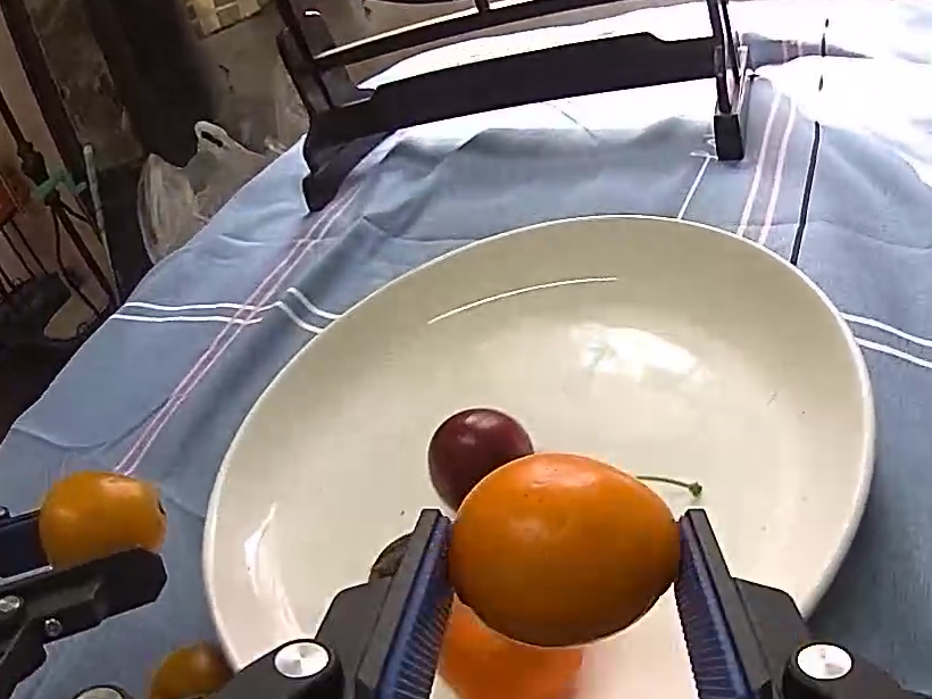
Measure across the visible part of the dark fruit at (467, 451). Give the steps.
True size: about 3.6 cm
Endpoints: (431, 478), (512, 418)
Size in pixels = sqrt((512 - 431)^2 + (478 - 418)^2) = 101 px
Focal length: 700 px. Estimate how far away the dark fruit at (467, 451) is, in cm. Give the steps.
Distance from the camera = focal length * true size / size in pixels = 700 * 3.6 / 101 = 25.0 cm
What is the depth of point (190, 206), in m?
1.213
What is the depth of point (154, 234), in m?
1.194
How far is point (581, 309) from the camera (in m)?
0.322
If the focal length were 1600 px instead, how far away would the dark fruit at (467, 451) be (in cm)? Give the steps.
Distance from the camera = focal length * true size / size in pixels = 1600 * 3.6 / 101 = 57.0 cm
